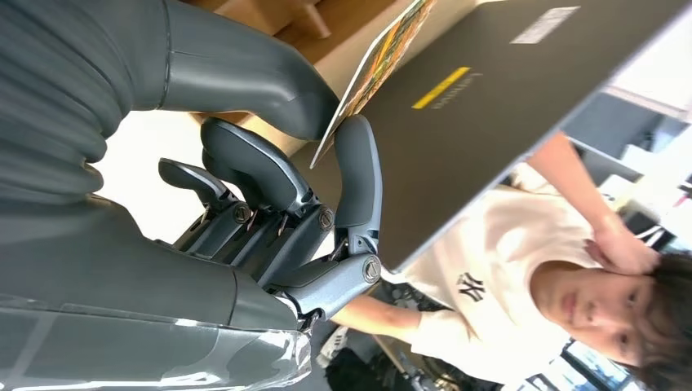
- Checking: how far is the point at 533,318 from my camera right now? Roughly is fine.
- 712 mm
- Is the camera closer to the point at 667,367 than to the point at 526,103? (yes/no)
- No
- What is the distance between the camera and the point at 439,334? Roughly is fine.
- 762 mm
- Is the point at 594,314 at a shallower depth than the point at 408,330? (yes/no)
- Yes
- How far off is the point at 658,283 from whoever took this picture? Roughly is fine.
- 498 mm
